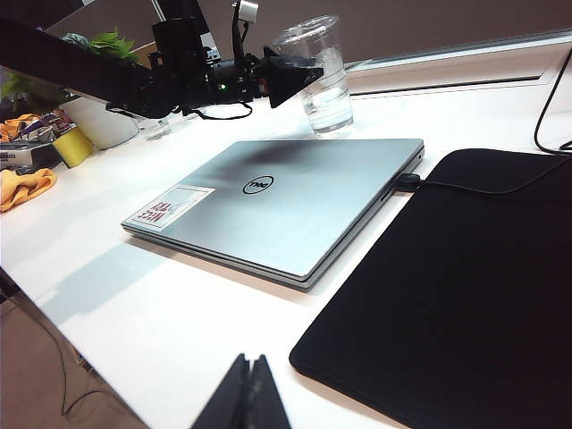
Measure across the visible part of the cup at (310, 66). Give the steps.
Actual size ≈ 15.0 cm
Edge pixels: (304, 23), (320, 132)
Size in the image = √((320 − 304)² + (132 − 23)²) = 110 px
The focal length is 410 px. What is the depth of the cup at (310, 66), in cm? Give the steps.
Distance from the camera = focal length × actual size / size in the image = 410 × 15.0 / 110 = 55.9 cm
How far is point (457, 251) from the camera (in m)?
0.30
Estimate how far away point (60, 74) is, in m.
0.44
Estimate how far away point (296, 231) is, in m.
0.37
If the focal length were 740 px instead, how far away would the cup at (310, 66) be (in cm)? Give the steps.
Distance from the camera = focal length × actual size / size in the image = 740 × 15.0 / 110 = 100.9 cm
